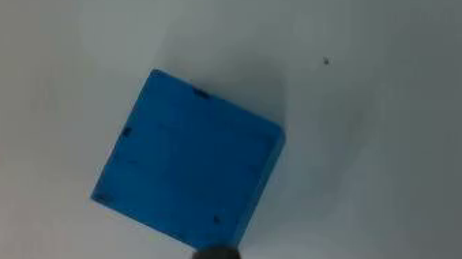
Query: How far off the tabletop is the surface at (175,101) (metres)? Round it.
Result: 0.05 metres.
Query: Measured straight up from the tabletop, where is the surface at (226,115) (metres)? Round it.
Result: 0.05 metres.
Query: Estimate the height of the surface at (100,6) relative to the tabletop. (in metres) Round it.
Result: 0.00 metres.
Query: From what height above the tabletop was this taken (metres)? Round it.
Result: 0.33 metres.
